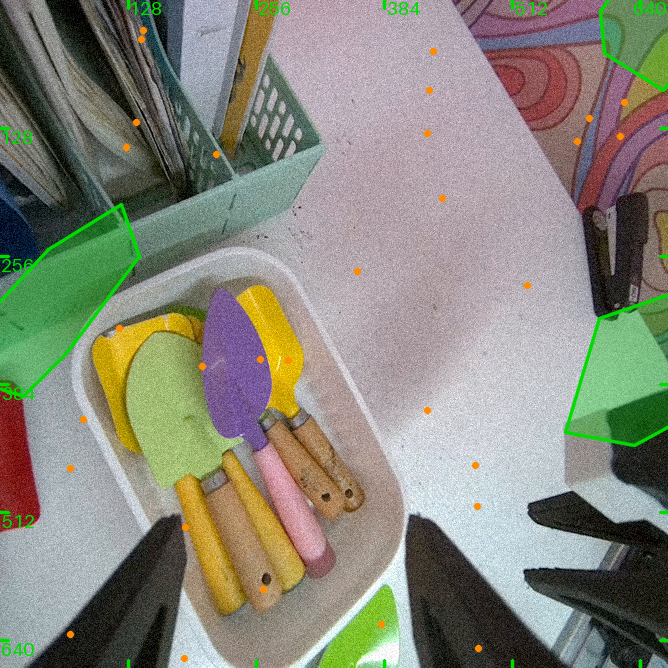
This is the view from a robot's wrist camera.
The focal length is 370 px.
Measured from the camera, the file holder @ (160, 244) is 10.6 inches away.
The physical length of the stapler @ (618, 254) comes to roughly 5.6 inches.
